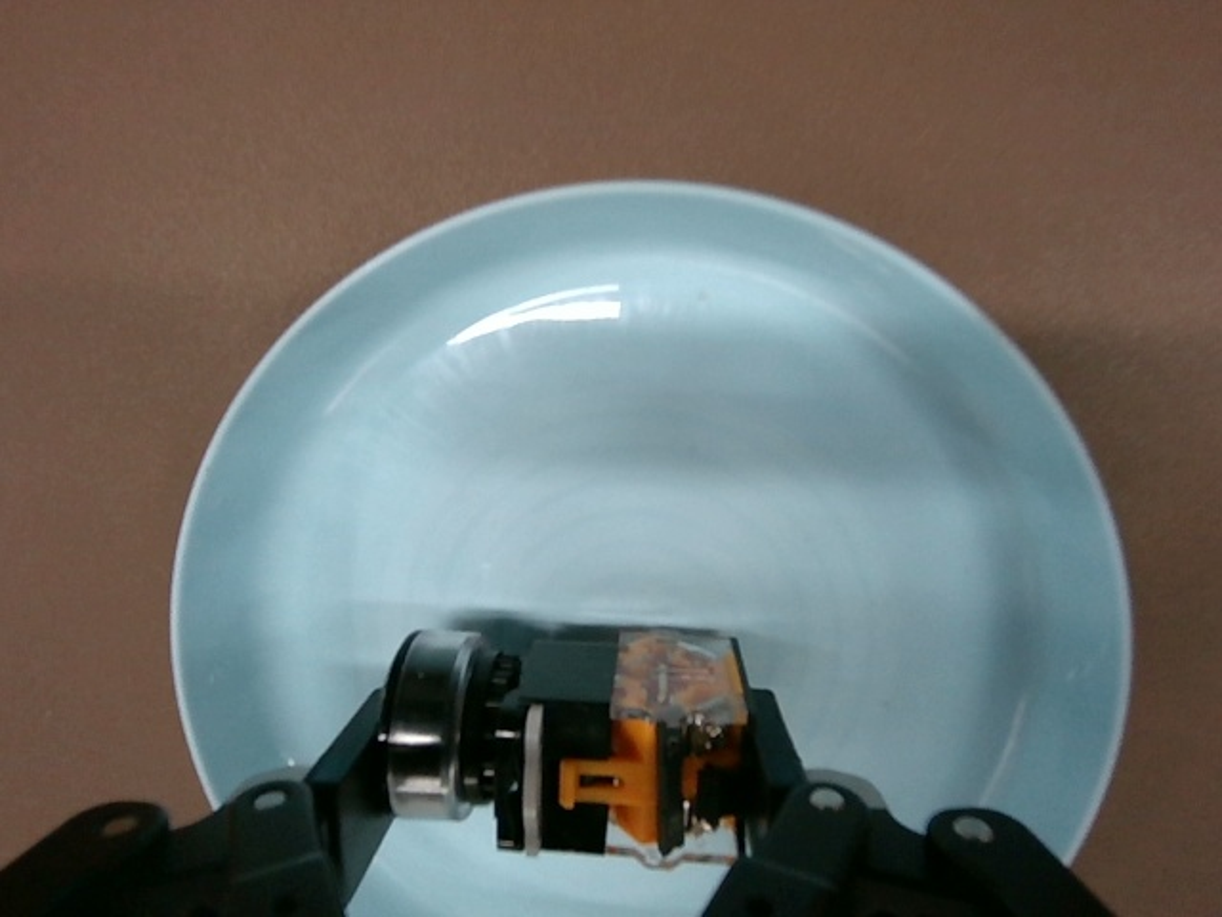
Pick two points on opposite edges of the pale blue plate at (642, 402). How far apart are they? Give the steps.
Physical span ≈ 17.1 cm
Opposite edges: (198, 475), (1115, 536)
Span in pixels = sqrt((1115 - 198)^2 + (536 - 475)^2) = 919 px
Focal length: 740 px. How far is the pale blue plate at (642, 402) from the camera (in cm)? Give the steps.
Distance from the camera = focal length * physical span / span in pixels = 740 * 17.1 / 919 = 13.8 cm
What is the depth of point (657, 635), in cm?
15.4
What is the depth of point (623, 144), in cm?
14.6
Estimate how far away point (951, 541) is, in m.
0.149
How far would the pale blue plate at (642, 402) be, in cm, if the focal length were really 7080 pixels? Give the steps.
Distance from the camera = focal length * physical span / span in pixels = 7080 * 17.1 / 919 = 131.7 cm
